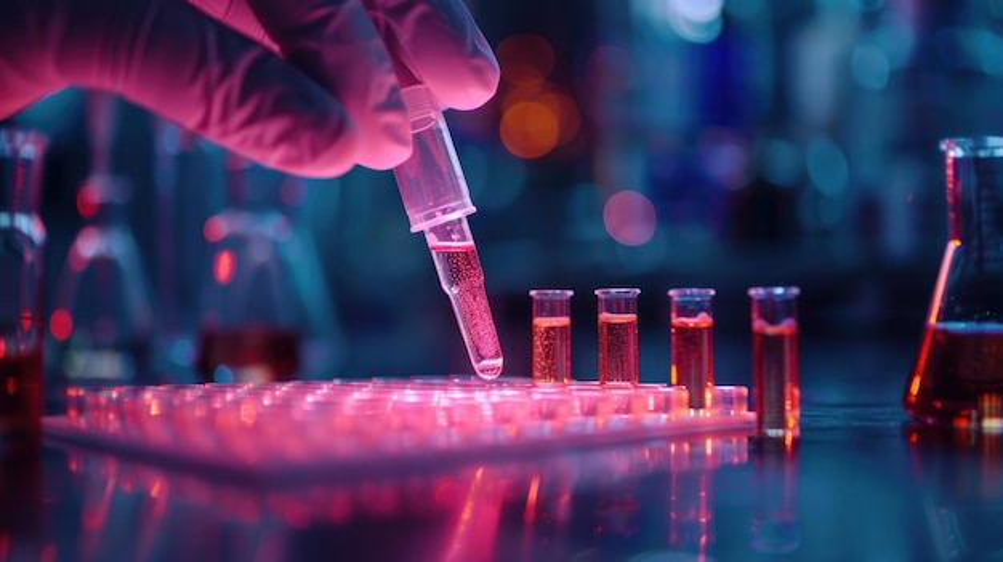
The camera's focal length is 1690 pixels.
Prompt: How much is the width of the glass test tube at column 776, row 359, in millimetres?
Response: 9 millimetres

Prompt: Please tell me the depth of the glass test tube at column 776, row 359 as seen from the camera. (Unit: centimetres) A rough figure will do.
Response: 35 centimetres

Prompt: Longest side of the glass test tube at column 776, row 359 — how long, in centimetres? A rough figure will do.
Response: 3 centimetres

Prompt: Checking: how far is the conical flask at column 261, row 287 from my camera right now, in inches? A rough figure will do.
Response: 24 inches

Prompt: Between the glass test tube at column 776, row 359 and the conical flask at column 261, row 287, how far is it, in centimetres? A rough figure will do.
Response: 31 centimetres

